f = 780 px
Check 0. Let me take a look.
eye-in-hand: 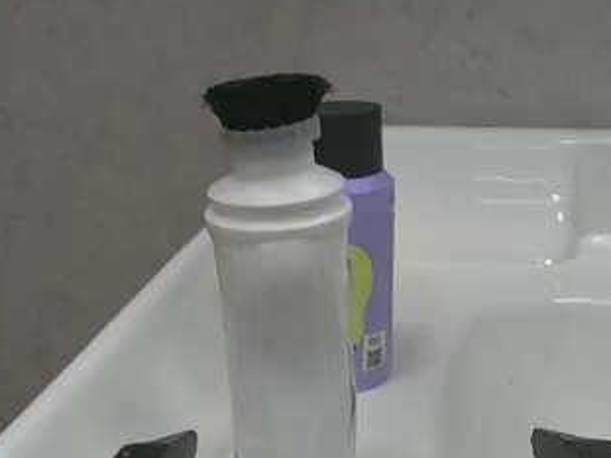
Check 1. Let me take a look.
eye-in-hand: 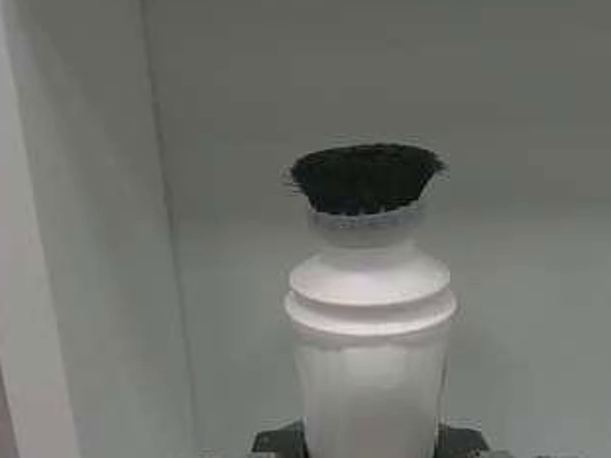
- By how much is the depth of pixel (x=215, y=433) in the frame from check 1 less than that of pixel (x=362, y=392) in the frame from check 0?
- 5.6 cm.
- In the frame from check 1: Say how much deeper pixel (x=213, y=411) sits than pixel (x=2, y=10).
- 10.7 cm.
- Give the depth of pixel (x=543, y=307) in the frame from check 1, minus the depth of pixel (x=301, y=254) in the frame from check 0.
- 6.1 cm.
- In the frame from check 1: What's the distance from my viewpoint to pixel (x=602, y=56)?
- 23.9 cm.
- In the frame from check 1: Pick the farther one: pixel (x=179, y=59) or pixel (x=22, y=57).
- Pixel (x=179, y=59).
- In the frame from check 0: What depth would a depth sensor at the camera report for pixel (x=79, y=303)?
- 64.2 cm.
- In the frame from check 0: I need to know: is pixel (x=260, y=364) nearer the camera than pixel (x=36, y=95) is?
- Yes.
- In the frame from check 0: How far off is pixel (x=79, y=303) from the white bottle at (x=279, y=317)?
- 47.0 cm.
